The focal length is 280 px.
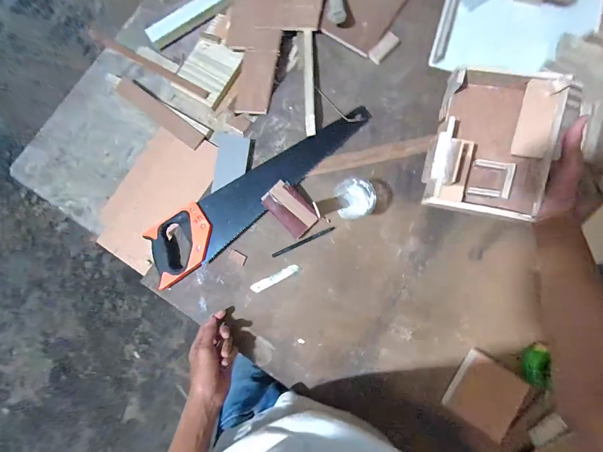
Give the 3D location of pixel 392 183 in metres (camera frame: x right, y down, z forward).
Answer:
(0.188, -0.087, 0.570)

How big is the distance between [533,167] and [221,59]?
0.65 meters

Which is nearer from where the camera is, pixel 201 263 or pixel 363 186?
pixel 363 186

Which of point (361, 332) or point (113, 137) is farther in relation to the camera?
point (113, 137)

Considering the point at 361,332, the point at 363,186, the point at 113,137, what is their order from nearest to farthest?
the point at 363,186 → the point at 361,332 → the point at 113,137

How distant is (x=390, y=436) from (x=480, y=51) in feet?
2.63

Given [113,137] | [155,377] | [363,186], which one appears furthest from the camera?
[155,377]

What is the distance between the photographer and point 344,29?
0.61 m

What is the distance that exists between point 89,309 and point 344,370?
153.6 centimetres

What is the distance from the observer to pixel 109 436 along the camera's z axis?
1330 mm

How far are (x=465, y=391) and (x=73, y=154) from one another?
0.96m

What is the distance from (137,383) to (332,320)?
1370mm

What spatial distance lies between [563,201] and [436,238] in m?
0.20

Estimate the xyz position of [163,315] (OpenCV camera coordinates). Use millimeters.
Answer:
(-731, 475, 1495)

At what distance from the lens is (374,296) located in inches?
21.46

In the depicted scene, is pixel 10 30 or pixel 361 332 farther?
pixel 10 30

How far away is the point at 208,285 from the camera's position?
56.4cm

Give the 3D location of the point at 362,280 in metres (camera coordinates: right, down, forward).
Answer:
(0.122, 0.109, 0.552)

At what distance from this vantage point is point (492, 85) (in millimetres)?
413

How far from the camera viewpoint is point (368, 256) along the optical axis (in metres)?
0.55

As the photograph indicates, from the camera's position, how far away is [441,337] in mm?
526

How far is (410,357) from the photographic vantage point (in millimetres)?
518

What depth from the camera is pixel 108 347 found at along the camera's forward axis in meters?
1.37
